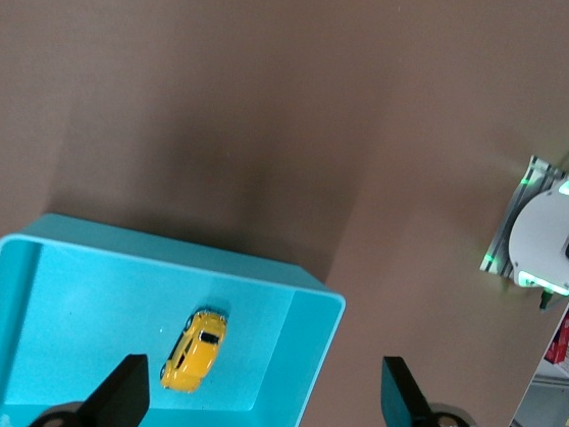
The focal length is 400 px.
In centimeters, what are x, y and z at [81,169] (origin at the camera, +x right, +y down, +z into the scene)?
(-20.5, -4.4, 39.9)

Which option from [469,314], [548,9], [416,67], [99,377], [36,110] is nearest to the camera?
[36,110]

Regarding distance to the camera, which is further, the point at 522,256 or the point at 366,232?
the point at 522,256

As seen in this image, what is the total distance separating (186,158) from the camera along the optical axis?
0.430 metres

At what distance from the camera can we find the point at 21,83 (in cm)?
36.5

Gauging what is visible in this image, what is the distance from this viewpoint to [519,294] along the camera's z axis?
2.217 ft

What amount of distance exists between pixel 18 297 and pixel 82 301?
58 millimetres

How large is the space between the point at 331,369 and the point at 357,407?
9.5 cm

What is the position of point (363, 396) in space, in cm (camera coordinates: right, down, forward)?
(12.4, 28.7, 61.2)

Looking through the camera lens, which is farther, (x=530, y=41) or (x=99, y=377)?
(x=530, y=41)

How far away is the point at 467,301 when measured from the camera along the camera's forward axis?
636 millimetres

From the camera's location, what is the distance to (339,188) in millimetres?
502

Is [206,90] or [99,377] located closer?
[206,90]

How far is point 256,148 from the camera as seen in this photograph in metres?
0.454

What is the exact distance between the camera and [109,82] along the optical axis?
38.8 centimetres

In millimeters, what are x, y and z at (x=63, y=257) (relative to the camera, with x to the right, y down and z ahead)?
(-231, 46, 415)

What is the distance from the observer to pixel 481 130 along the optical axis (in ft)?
1.828

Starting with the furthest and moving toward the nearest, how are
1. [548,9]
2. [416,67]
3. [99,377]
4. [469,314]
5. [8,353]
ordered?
[469,314]
[548,9]
[416,67]
[99,377]
[8,353]

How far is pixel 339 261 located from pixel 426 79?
26.3 cm

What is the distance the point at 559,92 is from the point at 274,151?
460 mm

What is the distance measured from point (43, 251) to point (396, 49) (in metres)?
0.459

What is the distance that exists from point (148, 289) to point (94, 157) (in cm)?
15.8

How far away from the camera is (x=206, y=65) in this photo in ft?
1.357
